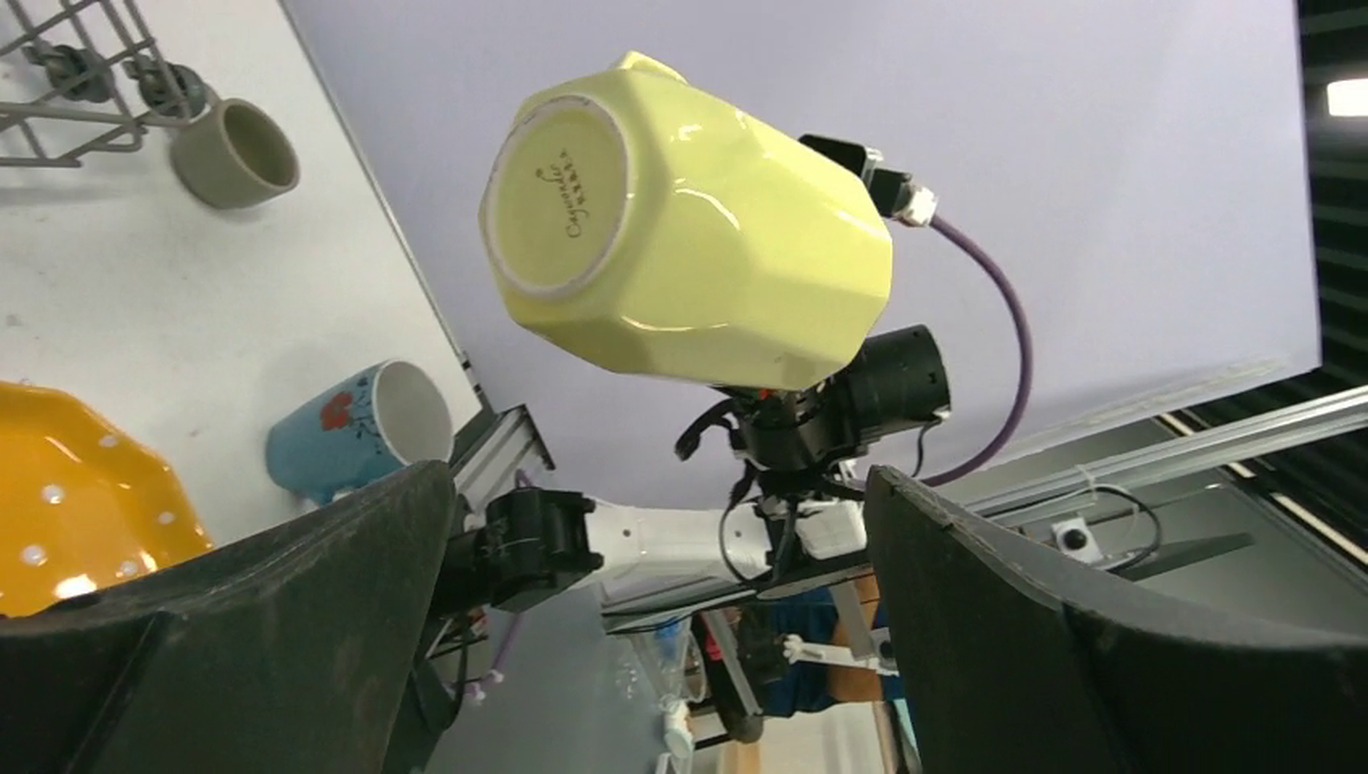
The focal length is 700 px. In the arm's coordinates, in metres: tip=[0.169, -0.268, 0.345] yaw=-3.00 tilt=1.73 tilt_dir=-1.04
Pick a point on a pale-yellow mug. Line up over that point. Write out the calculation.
Pale-yellow mug: pixel (691, 245)
Spot straight below the gripper: left of the picture
Offset right in the picture ≈ -0.036 m, after correcting for the viewing angle (in raw pixels, the point is right of the landing spot)
Offset up in the picture ≈ 0.028 m
Picture right, in the arm's axes = (cos(yaw), sin(yaw)) = (cos(-3.00), sin(-3.00)) = (-0.990, -0.141)
Picture up, in the arm's axes = (-sin(yaw), cos(yaw)) = (0.141, -0.990)
Move = offset right × picture right + offset up × picture up = -0.036 × (-0.990, -0.141) + 0.028 × (0.141, -0.990) = (0.040, -0.023) m
Goal = tip + move = (0.169, -0.268) + (0.040, -0.023) = (0.209, -0.291) m
Length of the move = √(0.040² + (-0.023)²) = 0.046 m
Lined up already (within 0.02 m)? 0.046 ≥ 0.02, so no
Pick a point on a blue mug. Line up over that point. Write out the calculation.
Blue mug: pixel (373, 426)
Spot straight below the gripper: left of the picture
Offset right in the picture ≈ 0.047 m
Offset up in the picture ≈ 0.249 m
Picture right, in the arm's axes = (cos(yaw), sin(yaw)) = (cos(-3.00), sin(-3.00)) = (-0.990, -0.141)
Picture up, in the arm's axes = (-sin(yaw), cos(yaw)) = (0.141, -0.990)
Move = offset right × picture right + offset up × picture up = 0.047 × (-0.990, -0.141) + 0.249 × (0.141, -0.990) = (-0.011, -0.253) m
Goal = tip + move = (0.169, -0.268) + (-0.011, -0.253) = (0.158, -0.521) m
Length of the move = √((-0.011)² + (-0.253)²) = 0.253 m
Lined up already (within 0.02 m)? 0.253 ≥ 0.02, so no
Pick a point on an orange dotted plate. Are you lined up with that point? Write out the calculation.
Orange dotted plate: pixel (102, 524)
Spot straight below the gripper: left of the picture
Offset right in the picture ≈ 0.002 m
Offset up in the picture ≈ 0.122 m
Picture right, in the arm's axes = (cos(yaw), sin(yaw)) = (cos(-3.00), sin(-3.00)) = (-0.990, -0.141)
Picture up, in the arm's axes = (-sin(yaw), cos(yaw)) = (0.141, -0.990)
Move = offset right × picture right + offset up × picture up = 0.002 × (-0.990, -0.141) + 0.122 × (0.141, -0.990) = (0.015, -0.121) m
Goal = tip + move = (0.169, -0.268) + (0.015, -0.121) = (0.184, -0.389) m
Length of the move = √(0.015² + (-0.121)²) = 0.122 m
Lined up (within 0.02 m)? 0.122 ≥ 0.02, so no
